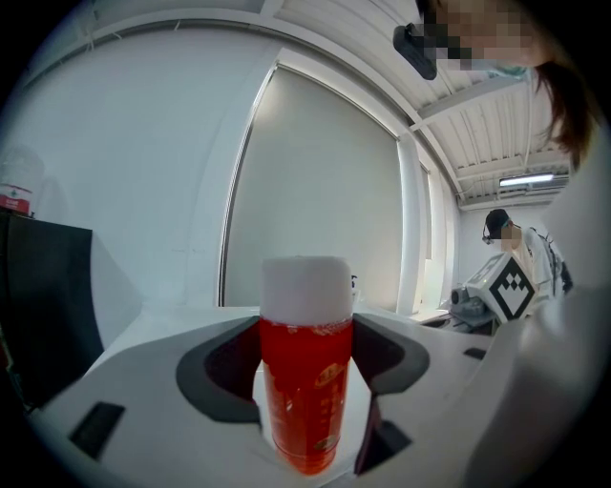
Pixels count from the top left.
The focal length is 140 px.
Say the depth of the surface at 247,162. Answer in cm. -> Approximately 62.9cm.
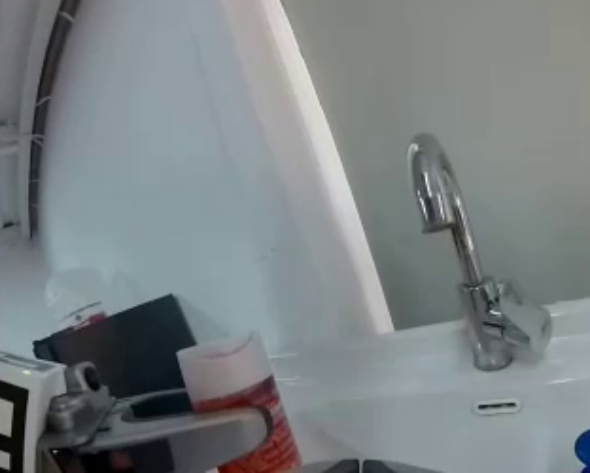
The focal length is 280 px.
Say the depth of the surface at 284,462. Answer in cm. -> Approximately 14.4cm.
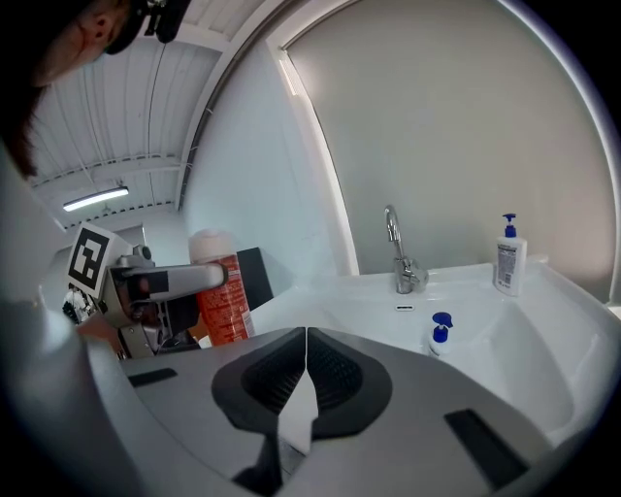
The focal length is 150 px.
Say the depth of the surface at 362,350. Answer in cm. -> Approximately 6.6cm.
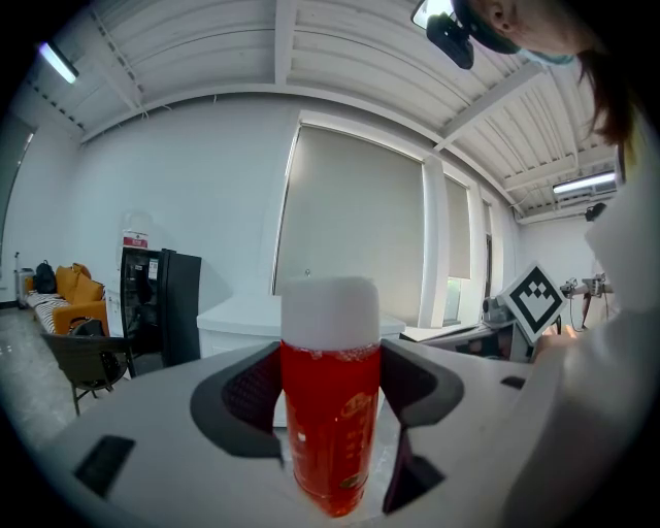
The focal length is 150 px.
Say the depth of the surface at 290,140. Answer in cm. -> Approximately 111.0cm.
